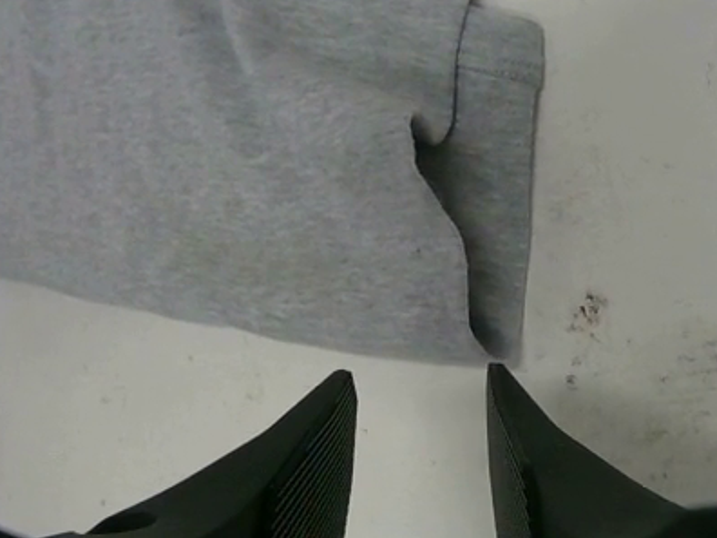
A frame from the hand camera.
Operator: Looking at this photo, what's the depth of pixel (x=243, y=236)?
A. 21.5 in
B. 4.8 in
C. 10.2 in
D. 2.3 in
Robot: C
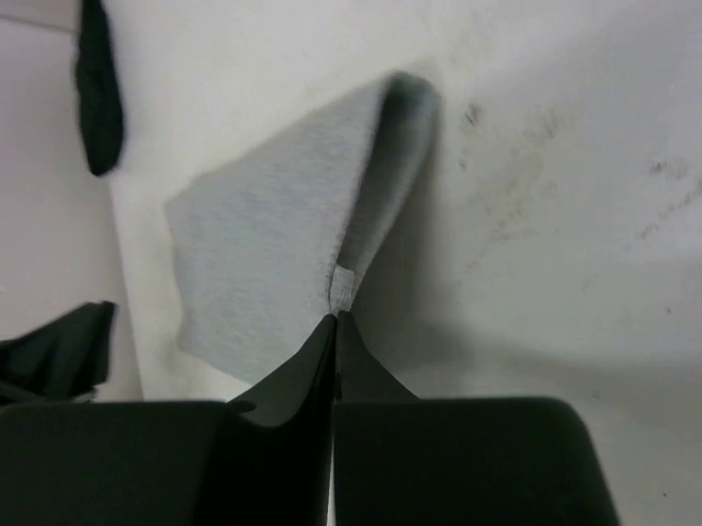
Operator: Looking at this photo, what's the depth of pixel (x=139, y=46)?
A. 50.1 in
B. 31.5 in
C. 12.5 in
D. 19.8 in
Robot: D
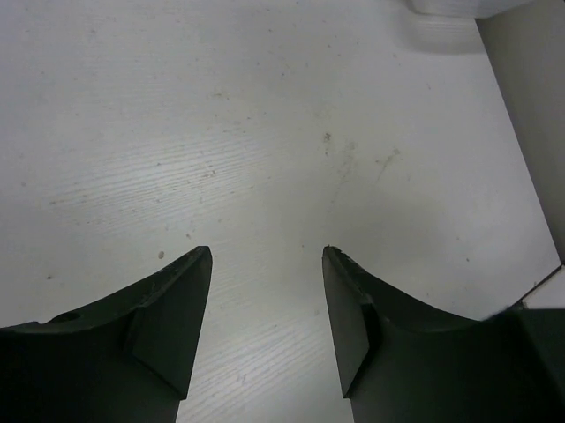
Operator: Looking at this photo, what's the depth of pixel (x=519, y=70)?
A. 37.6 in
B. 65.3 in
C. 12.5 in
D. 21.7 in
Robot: D
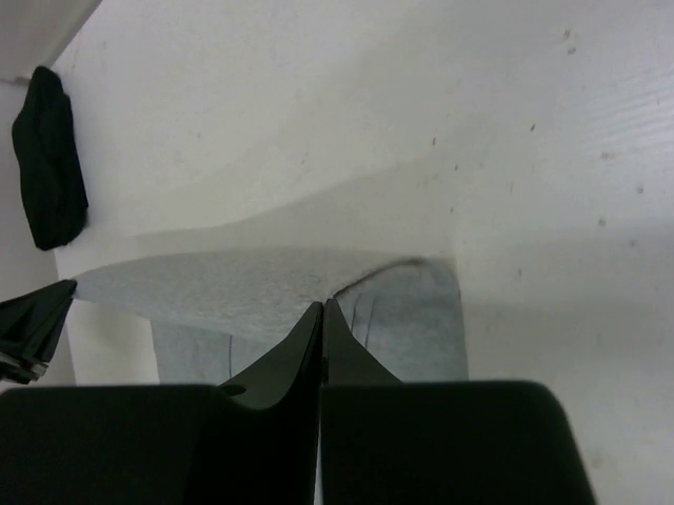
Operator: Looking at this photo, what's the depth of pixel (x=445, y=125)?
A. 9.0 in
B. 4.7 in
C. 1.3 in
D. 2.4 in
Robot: A
